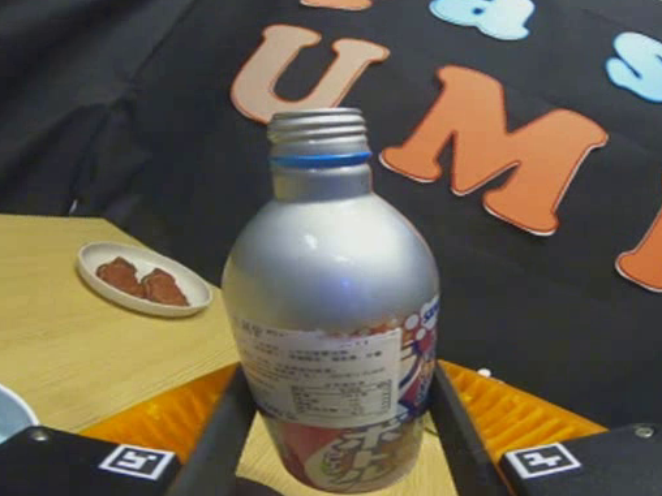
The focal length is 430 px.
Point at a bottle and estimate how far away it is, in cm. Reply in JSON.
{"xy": [327, 280], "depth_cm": 10.1}
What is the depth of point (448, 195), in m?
0.817
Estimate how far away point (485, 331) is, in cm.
78.0
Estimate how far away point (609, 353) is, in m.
0.712
